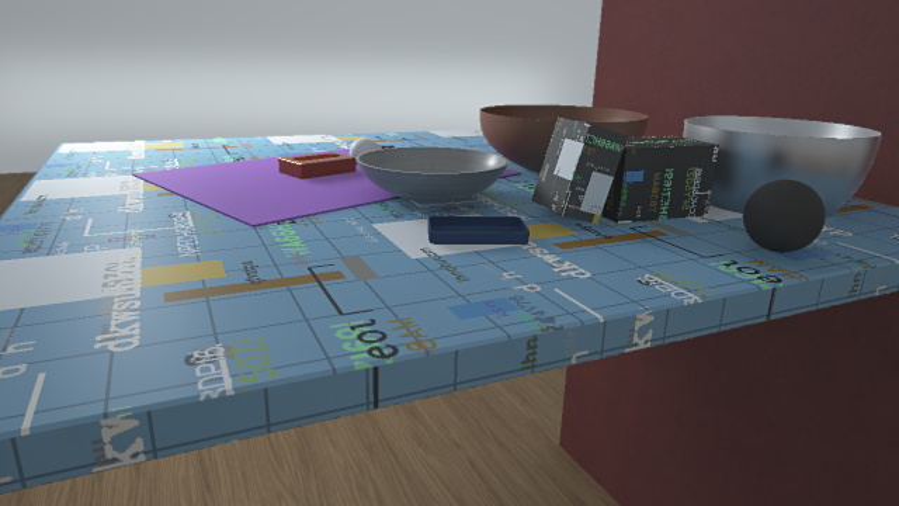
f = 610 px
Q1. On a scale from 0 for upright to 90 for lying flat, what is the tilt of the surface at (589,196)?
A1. Approx. 0°

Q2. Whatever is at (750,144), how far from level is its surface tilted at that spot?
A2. Approx. 88°

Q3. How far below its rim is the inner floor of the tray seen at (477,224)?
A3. Approx. 0.8 centimeters

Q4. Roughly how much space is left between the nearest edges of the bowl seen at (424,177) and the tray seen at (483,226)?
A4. Approx. 4.4 centimeters

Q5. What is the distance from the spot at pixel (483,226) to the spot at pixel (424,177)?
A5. Approx. 7.4 centimeters

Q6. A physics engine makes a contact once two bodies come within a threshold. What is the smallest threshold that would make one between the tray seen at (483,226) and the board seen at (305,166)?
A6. Approx. 22.5 centimeters

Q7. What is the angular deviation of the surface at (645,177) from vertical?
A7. Approx. 0°

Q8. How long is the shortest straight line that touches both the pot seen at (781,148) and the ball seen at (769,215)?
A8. Approx. 6.6 centimeters

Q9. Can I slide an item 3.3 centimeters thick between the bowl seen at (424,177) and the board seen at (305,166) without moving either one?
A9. Yes

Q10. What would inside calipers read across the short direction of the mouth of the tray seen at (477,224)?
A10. Approx. 4.6 centimeters

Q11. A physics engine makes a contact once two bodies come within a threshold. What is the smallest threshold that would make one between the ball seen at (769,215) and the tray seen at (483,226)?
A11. Approx. 16.8 centimeters

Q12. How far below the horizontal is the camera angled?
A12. Approx. 19°

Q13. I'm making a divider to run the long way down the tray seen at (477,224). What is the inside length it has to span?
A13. Approx. 7.6 centimeters

